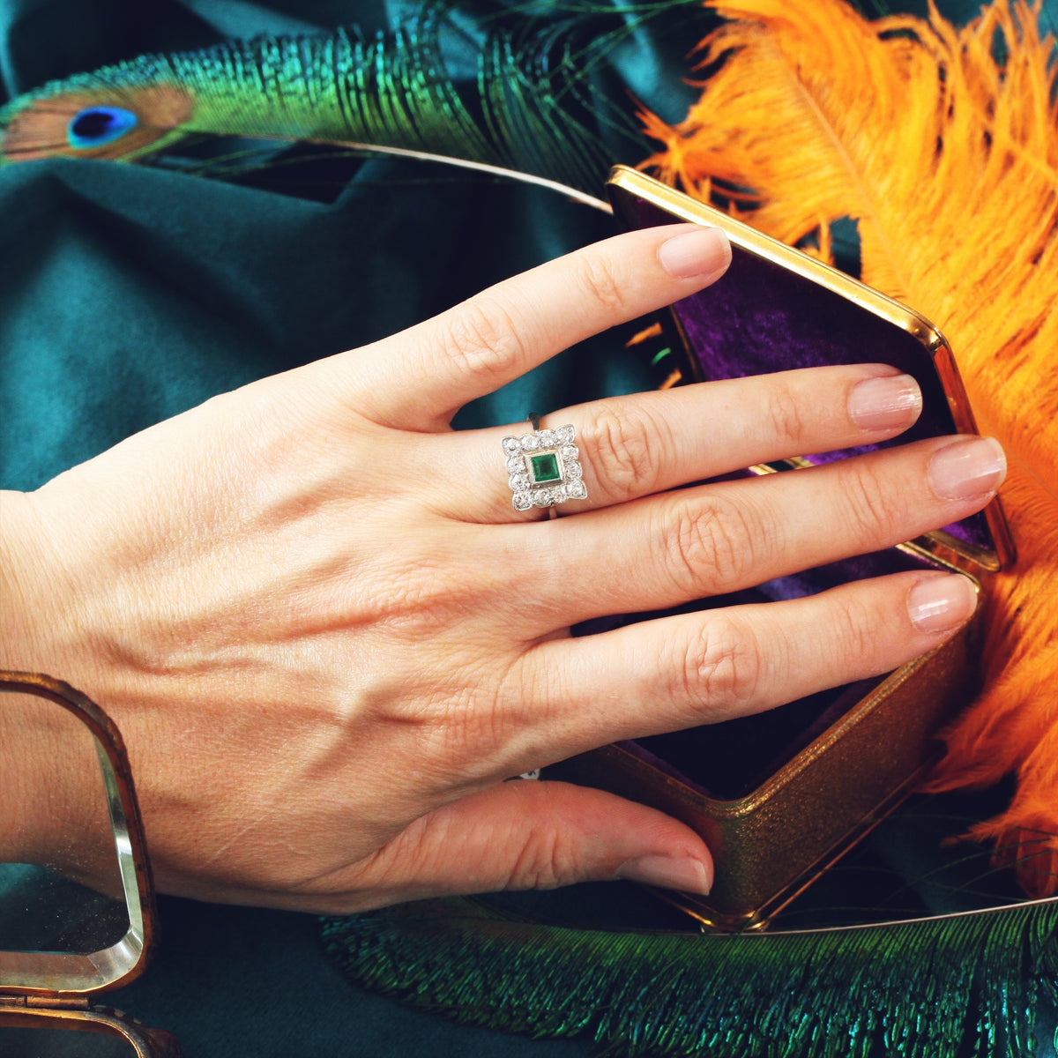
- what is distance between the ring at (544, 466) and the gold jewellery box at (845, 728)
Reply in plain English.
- About 6.8 centimeters apart.
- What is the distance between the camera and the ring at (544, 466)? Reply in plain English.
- Roughly 26.2 centimeters.
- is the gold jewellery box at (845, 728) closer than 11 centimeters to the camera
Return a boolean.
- False
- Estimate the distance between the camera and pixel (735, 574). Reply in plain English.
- It's 26.4 centimeters away.
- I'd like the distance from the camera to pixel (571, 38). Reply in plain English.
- Pixel (571, 38) sits about 34.9 centimeters away.
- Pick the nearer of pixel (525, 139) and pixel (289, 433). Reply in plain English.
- Pixel (289, 433) sits closer.
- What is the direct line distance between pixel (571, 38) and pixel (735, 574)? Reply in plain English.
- I get 14.6 centimeters.
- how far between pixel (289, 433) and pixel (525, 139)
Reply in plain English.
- It's about 10.0 centimeters.
